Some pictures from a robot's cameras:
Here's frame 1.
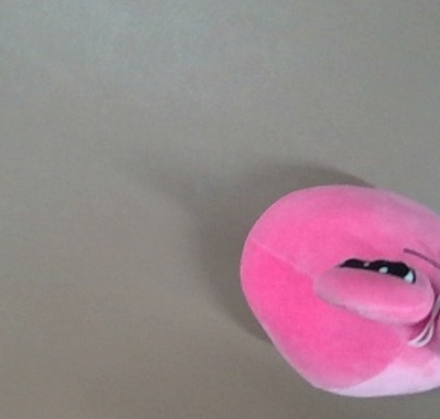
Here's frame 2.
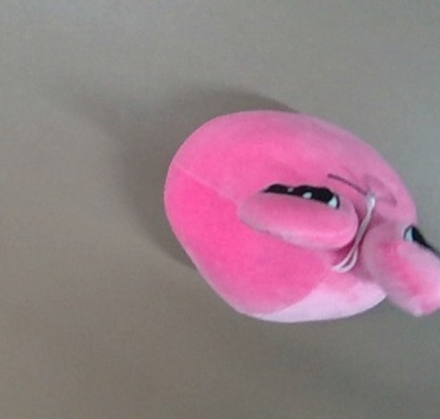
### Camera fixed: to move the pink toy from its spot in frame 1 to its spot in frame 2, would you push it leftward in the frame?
yes

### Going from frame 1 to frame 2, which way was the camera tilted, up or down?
down

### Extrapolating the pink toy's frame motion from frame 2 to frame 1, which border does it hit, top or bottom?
bottom

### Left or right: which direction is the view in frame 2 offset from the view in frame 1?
right

